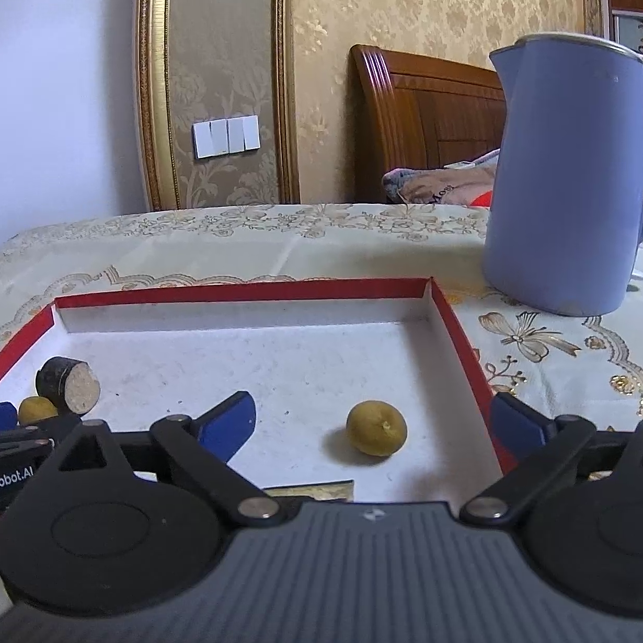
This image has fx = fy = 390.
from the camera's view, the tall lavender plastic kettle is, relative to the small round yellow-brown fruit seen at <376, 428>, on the right.
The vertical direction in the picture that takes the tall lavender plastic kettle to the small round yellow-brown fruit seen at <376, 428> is down.
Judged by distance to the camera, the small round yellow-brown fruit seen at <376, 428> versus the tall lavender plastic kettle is closer.
